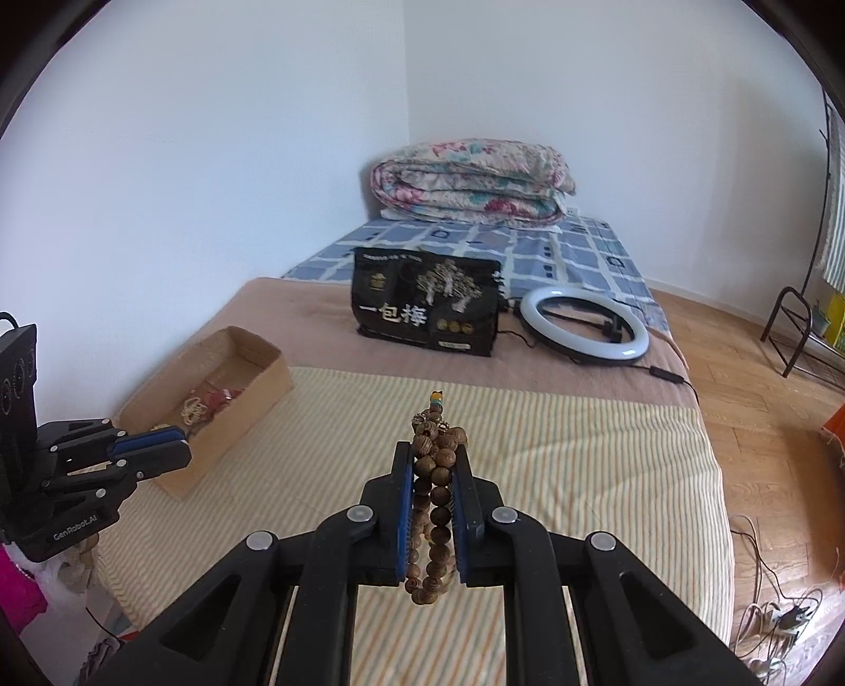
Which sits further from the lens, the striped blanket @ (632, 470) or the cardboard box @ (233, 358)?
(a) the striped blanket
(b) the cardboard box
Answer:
(b)
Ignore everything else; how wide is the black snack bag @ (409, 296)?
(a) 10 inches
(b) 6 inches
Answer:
(b)
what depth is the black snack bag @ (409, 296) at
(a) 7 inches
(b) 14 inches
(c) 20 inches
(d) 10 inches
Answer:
(c)
